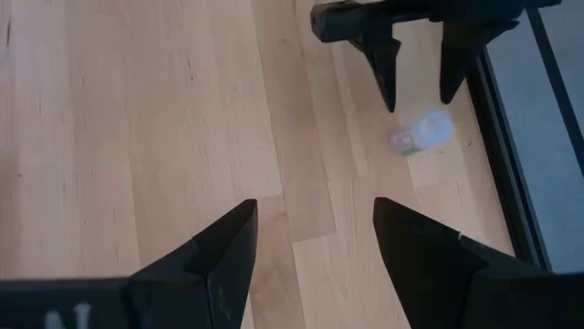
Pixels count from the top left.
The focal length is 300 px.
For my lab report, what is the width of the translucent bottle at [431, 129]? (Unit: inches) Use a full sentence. Width-wise, the translucent bottle at [431, 129] comes in at 1.2 in.
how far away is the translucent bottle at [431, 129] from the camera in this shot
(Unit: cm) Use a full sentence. The distance between the lens and the translucent bottle at [431, 129] is 28.2 cm.
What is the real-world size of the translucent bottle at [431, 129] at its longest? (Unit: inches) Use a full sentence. The estimate for the length of the translucent bottle at [431, 129] is 2.5 in.
